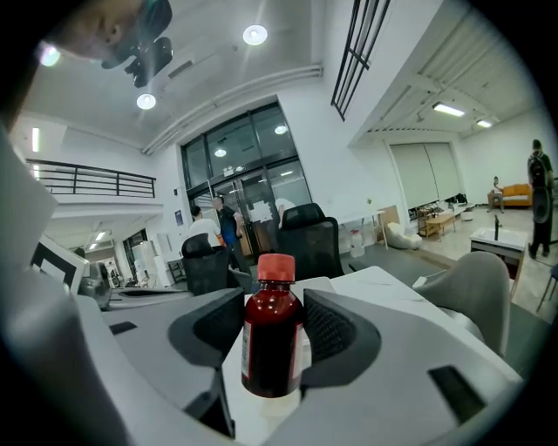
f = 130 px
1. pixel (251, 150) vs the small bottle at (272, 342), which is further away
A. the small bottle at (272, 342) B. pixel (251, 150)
B.
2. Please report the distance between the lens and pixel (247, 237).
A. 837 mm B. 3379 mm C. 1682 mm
B.
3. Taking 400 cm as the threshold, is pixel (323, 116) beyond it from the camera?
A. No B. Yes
A.
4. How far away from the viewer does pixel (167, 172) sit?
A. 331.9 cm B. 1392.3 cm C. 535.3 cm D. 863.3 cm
A.
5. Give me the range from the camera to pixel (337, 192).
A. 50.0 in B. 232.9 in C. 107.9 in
C.
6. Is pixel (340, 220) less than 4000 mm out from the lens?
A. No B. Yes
B.
